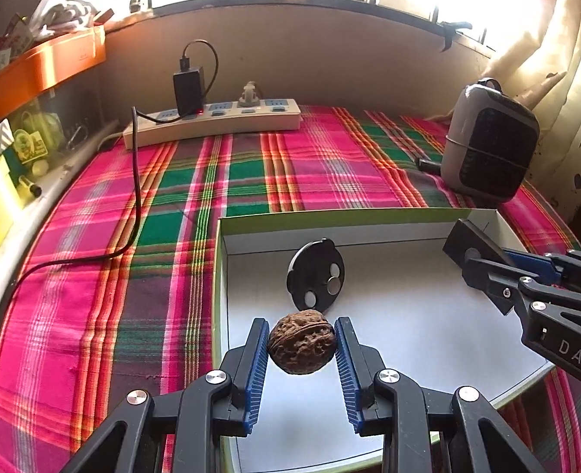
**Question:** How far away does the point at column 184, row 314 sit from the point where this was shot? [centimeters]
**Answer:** Roughly 15.7 cm from the viewpoint.

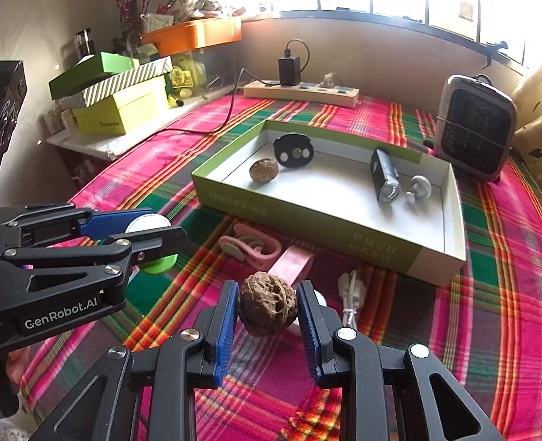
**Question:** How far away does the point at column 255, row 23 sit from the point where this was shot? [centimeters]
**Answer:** Roughly 54.6 cm from the viewpoint.

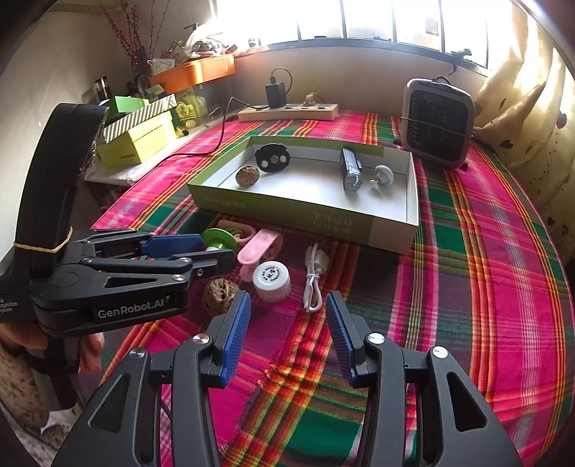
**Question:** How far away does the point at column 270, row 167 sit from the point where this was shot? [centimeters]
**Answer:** Roughly 28.9 cm from the viewpoint.

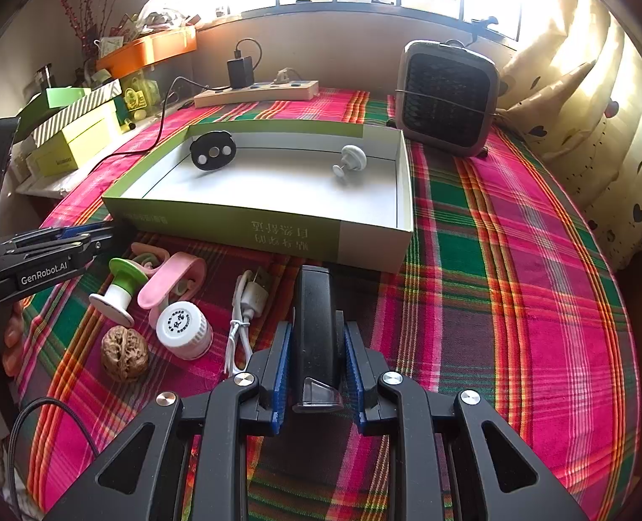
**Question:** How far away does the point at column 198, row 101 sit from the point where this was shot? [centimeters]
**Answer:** Roughly 42.9 cm from the viewpoint.

